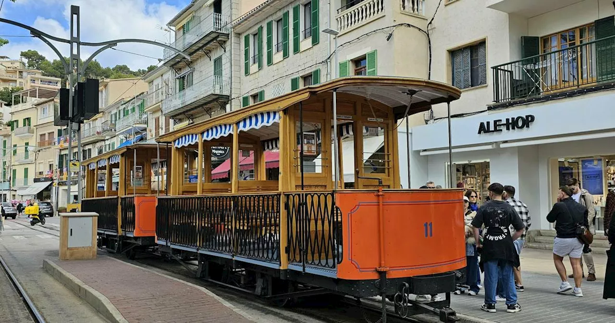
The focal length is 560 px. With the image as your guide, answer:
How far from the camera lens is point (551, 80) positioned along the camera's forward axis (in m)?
14.6

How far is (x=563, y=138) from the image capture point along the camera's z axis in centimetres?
1348

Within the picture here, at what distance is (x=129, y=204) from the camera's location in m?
14.0

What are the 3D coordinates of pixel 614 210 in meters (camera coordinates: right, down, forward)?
(4.41, 0.70, 8.02)

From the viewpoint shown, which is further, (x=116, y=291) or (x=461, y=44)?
(x=461, y=44)

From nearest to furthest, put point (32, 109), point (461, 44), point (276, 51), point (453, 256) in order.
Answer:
point (453, 256) → point (461, 44) → point (276, 51) → point (32, 109)

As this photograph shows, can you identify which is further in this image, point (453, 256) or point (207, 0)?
point (207, 0)

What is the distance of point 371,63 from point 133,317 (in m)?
13.2

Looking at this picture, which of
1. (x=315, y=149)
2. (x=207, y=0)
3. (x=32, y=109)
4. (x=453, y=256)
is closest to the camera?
(x=453, y=256)

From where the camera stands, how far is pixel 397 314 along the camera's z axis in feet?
23.1

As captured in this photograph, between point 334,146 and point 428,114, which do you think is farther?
point 428,114

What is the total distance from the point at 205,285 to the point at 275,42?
16201mm

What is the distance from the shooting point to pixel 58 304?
9.05 meters

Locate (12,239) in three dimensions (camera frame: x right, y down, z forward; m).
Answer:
(-12.83, 3.37, 24.28)

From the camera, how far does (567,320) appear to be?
7008 mm

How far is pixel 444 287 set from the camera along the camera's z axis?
661 centimetres

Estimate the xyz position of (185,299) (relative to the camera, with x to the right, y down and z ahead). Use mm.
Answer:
(-1751, 1986, 8031)

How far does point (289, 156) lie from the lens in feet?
26.0

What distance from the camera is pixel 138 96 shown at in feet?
151

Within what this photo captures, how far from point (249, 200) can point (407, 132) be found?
2.64m

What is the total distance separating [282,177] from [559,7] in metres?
10.6

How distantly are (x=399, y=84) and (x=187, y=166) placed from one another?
20.7 ft

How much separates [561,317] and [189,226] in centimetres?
639
